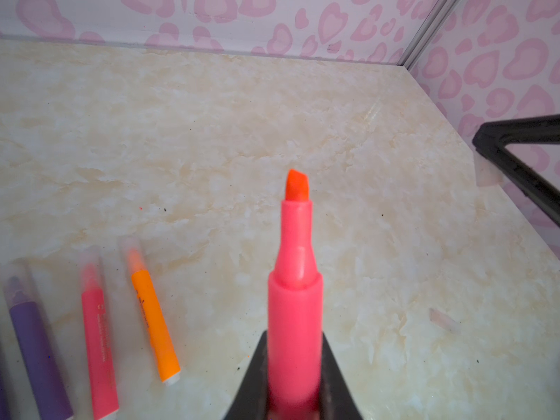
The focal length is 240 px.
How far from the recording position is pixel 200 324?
0.236 m

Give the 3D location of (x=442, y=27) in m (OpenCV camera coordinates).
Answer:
(0.430, -0.447, 0.594)

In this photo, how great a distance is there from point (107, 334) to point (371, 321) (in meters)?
0.271

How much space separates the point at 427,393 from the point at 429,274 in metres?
0.141

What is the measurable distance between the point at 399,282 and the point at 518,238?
1.063ft

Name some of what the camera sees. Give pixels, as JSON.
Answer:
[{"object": "pink pen", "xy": [294, 308]}]

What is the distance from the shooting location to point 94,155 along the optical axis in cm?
28.9

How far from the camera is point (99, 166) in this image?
11.18 inches

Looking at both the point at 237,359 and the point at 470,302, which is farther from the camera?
the point at 470,302

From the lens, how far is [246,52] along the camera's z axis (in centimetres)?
49.7

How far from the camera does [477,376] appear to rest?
28.3 centimetres

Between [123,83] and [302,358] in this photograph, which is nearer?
[302,358]

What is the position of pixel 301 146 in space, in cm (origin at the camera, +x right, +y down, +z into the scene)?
(3.7, -9.9, 39.0)

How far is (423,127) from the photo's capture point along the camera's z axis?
52.4 centimetres

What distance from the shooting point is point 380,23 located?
1.832ft

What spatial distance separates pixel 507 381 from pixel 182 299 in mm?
417

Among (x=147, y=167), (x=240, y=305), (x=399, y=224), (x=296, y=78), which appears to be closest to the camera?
(x=240, y=305)

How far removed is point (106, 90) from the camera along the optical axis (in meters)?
0.337
